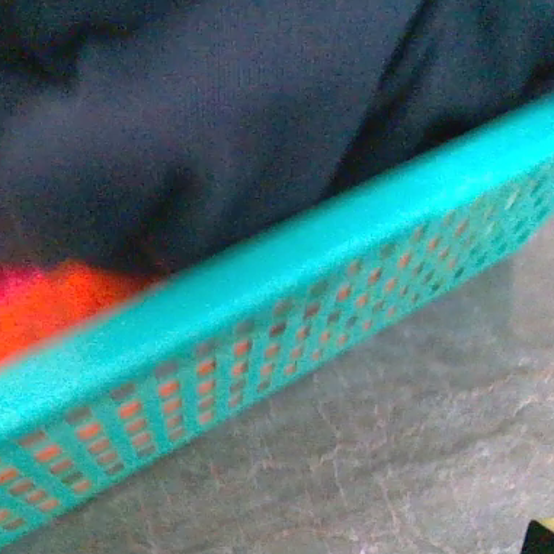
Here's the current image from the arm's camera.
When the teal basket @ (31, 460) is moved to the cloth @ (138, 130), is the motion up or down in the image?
up

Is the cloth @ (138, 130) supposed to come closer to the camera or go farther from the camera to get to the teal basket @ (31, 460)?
farther

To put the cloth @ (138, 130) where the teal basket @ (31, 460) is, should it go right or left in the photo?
left

